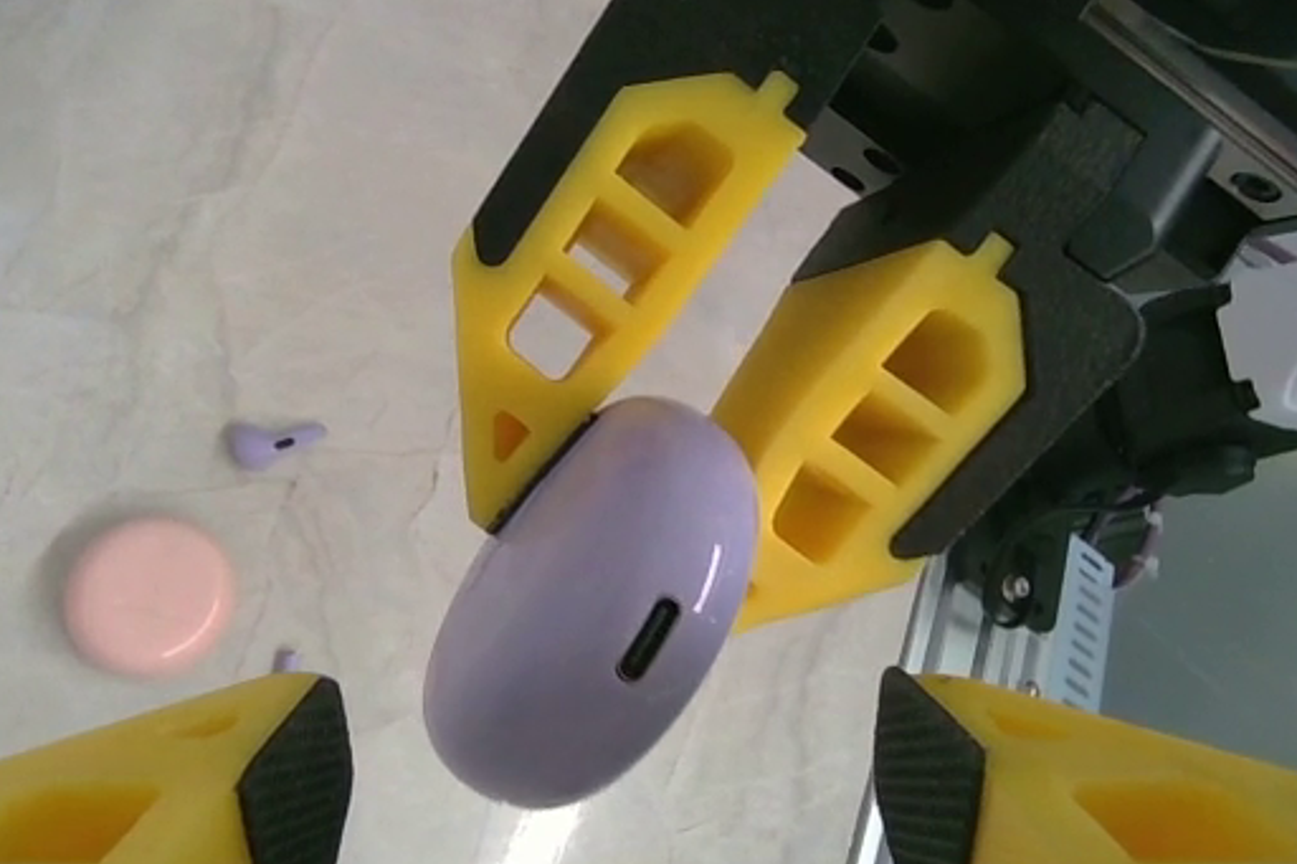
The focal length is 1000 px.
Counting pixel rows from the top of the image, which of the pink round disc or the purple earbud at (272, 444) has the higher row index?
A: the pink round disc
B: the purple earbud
A
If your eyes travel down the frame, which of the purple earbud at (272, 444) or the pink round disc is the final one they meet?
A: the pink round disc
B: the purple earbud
A
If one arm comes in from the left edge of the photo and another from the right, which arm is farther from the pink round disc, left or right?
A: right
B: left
A
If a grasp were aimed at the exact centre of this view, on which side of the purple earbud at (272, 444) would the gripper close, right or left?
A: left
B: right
B
